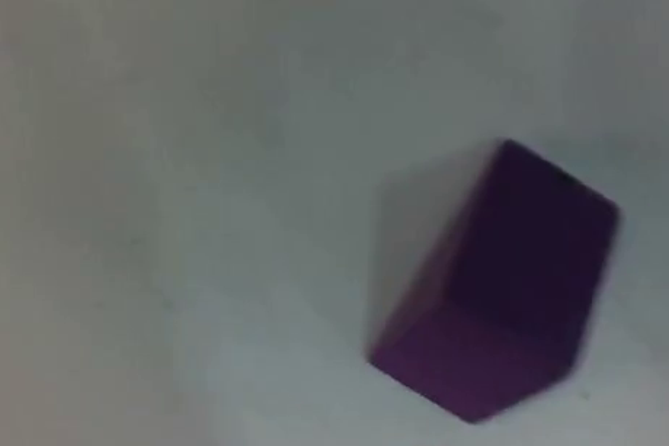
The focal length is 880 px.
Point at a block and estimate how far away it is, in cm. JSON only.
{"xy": [495, 282], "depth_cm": 16.8}
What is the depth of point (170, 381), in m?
0.205
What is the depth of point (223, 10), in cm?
18.4
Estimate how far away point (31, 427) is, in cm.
21.2
